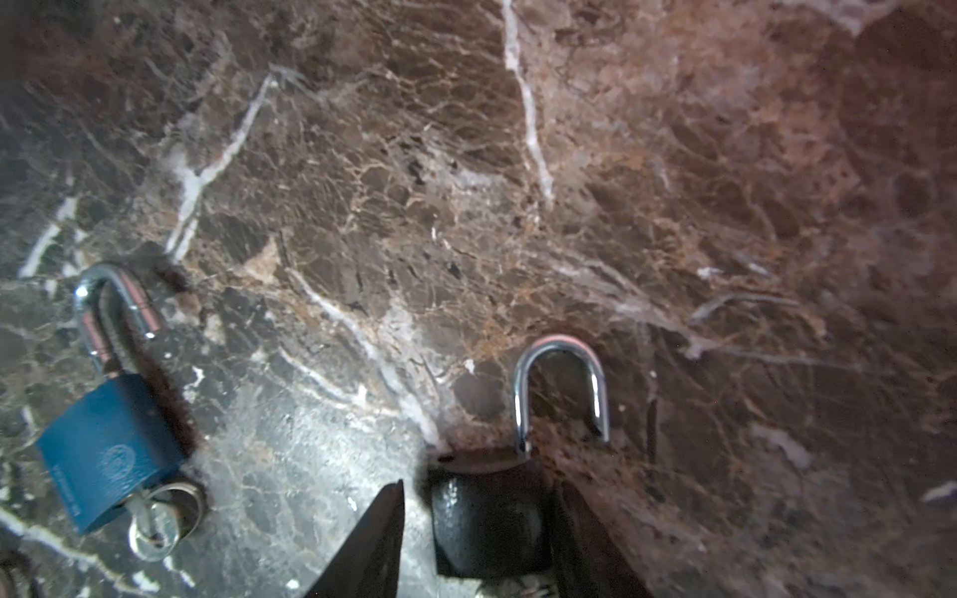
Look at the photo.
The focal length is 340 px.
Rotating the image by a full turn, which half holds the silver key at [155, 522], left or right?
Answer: left
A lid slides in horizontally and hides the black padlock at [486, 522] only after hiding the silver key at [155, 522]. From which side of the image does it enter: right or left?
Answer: left
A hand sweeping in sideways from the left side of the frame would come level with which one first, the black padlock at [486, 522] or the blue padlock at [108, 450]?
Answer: the blue padlock
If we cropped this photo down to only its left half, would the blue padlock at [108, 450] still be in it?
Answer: yes
